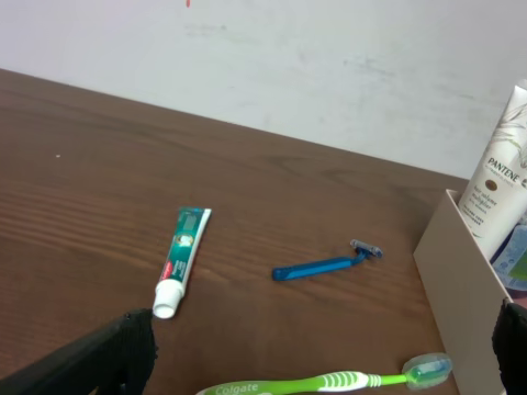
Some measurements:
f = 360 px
Viewing the camera frame correctly, on which side of the gripper is the green toothbrush at pixel (428,368), left or right?
(a) left
(b) right
-> (b)
Turning the camera which way, right or left, would fail to move the green toothbrush at pixel (428,368) toward the centre of the frame?
(a) right
(b) left
-> (b)
